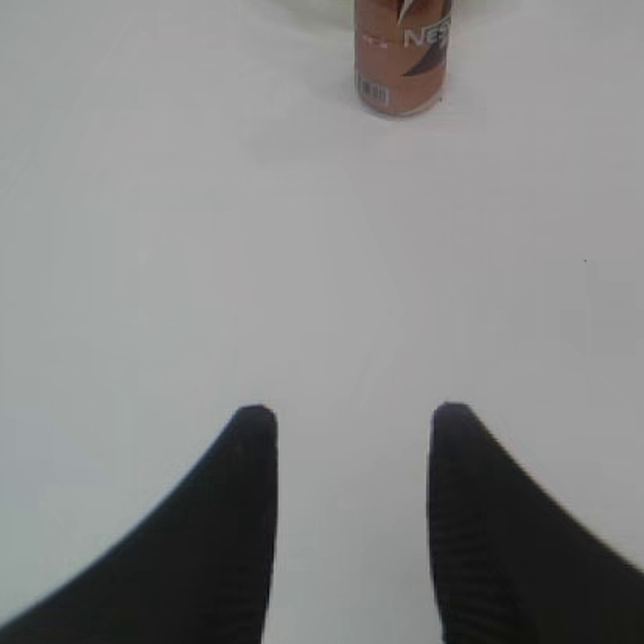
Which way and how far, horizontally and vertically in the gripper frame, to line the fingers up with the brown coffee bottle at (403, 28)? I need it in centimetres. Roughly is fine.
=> right: 3, then up: 4
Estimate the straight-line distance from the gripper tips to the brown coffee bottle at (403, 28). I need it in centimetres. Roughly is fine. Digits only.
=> 36
